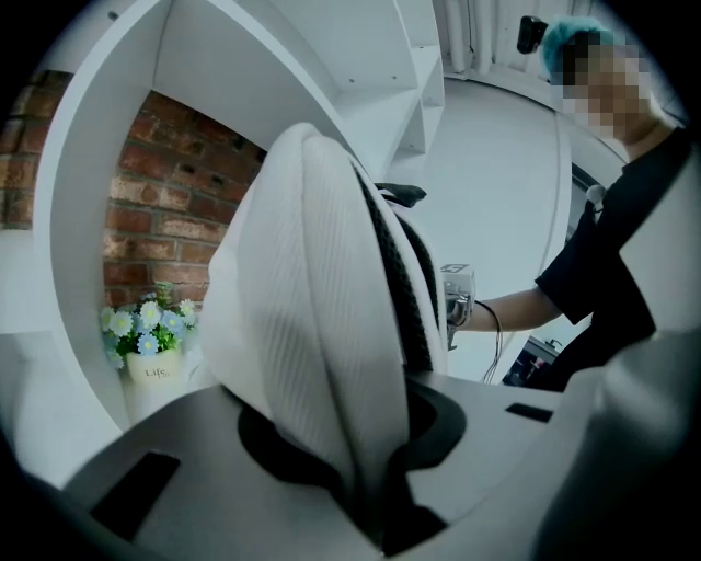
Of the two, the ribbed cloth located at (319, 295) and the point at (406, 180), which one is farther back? point at (406, 180)
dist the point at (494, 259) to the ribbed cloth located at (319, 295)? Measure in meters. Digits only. 1.003
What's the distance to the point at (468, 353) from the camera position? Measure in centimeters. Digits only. 70.5
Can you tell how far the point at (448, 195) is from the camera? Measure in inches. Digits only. 31.2
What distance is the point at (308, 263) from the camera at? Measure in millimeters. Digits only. 69
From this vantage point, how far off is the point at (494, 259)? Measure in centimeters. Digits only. 70.4
